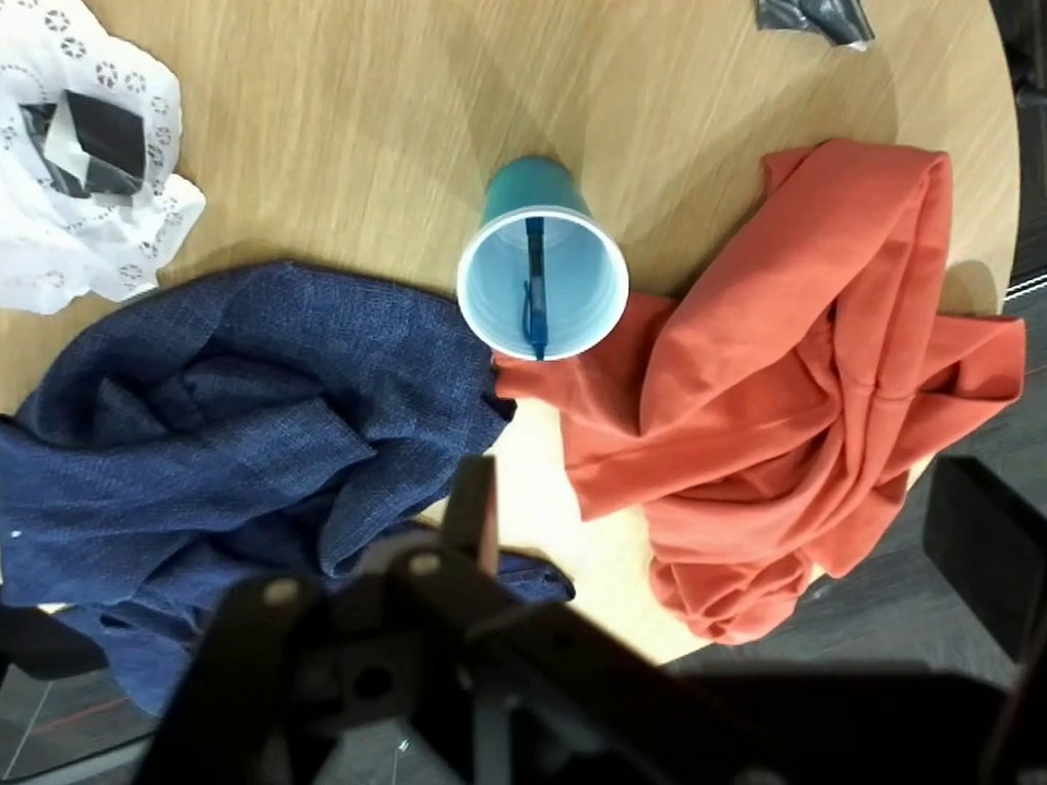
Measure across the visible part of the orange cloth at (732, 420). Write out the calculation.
Real size ≈ 30.5 cm
Edge pixels: (609, 513), (946, 261)
Size in pixels = sqrt((946 - 609)^2 + (513 - 261)^2) = 421 px
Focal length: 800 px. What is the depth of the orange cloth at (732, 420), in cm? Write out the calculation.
Depth = focal length * real size / size in pixels = 800 * 30.5 / 421 = 58.0 cm
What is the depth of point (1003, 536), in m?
0.13
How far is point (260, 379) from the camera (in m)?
0.58
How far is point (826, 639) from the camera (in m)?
2.11
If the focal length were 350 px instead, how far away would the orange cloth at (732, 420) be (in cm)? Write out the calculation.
Depth = focal length * real size / size in pixels = 350 * 30.5 / 421 = 25.4 cm
